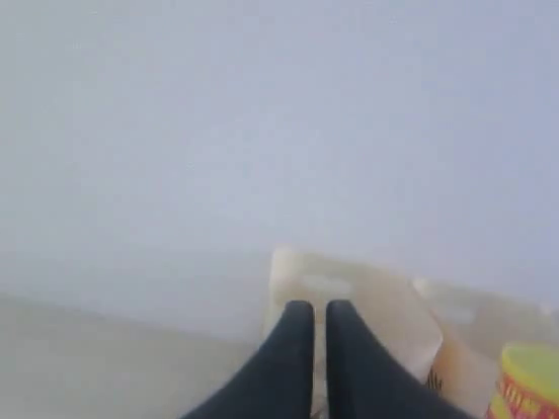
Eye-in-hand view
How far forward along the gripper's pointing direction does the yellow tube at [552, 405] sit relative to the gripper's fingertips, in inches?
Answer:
5 in ahead.
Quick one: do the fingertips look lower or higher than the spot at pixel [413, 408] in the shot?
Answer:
The fingertips are higher in the shot.
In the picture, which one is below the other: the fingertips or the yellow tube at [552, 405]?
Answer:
The yellow tube at [552, 405] appears below the fingertips in the picture.
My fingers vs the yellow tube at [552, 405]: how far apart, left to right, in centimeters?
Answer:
13 cm right, approximately.
